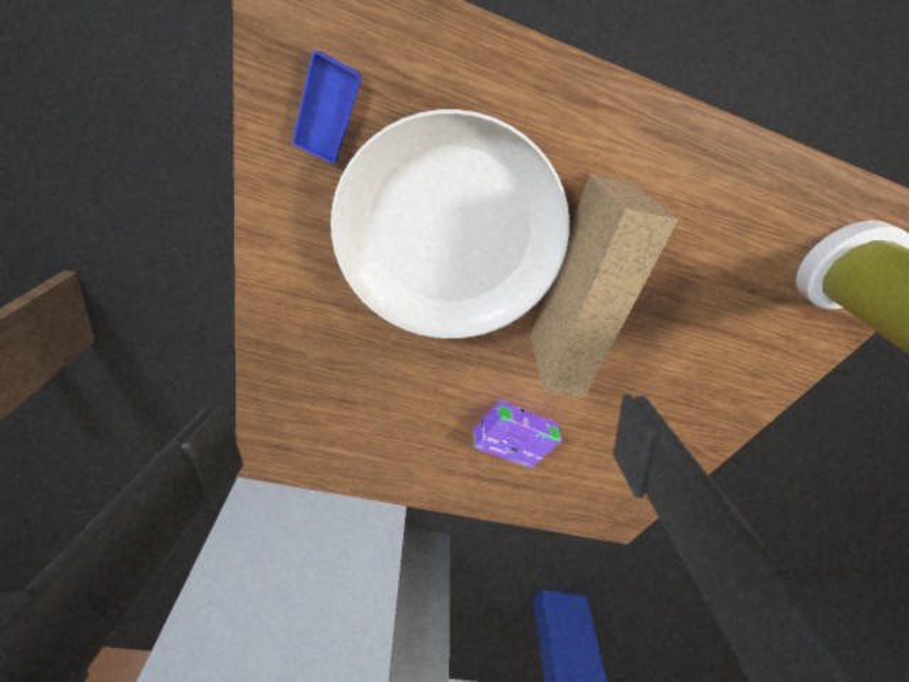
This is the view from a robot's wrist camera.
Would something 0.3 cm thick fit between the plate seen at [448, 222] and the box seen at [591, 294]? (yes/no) yes
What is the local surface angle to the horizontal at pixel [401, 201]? 0 degrees
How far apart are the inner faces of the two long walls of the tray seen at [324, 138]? 3.3 cm
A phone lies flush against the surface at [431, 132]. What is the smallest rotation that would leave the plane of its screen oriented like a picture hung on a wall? 61 degrees
